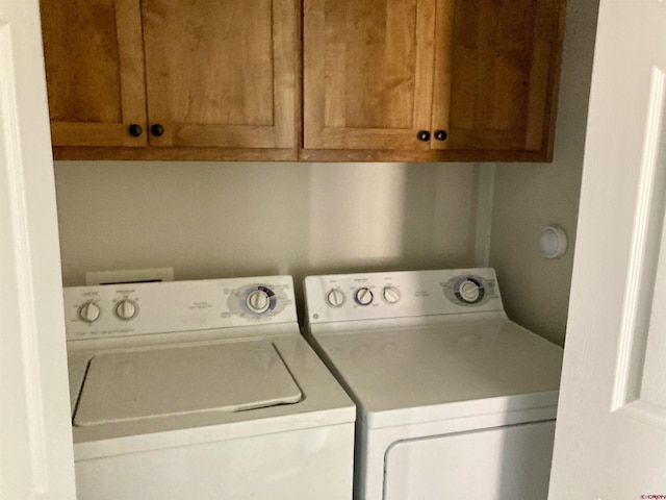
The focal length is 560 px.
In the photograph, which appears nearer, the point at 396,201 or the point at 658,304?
the point at 658,304

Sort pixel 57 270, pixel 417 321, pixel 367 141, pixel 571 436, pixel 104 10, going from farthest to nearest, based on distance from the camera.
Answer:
pixel 417 321
pixel 367 141
pixel 104 10
pixel 571 436
pixel 57 270

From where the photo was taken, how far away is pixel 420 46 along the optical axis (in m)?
1.49

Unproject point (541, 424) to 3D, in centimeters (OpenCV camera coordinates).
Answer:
(52, 44, 140)

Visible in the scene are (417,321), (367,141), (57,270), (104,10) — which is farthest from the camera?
(417,321)

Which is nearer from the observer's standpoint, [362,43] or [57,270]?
[57,270]

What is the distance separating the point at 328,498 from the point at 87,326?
827 mm

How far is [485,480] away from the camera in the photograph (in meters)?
1.37

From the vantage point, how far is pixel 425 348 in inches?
64.6

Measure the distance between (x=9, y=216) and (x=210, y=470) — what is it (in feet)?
2.30

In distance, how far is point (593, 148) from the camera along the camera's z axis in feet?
3.23

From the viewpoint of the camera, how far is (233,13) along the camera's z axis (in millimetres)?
1349

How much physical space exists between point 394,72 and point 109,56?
71 cm

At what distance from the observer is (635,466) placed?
0.96 meters

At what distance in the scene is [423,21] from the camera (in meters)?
1.47

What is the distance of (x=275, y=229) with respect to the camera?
185cm

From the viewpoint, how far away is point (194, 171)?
175 cm

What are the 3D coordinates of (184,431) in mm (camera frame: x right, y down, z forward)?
(-306, 375, 1152)

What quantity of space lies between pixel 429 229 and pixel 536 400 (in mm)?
802

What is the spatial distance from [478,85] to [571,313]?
78 cm

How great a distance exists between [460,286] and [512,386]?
1.82 ft

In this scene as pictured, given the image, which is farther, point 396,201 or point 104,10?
point 396,201

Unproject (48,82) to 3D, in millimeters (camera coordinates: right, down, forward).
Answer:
(-646, -379, 1266)
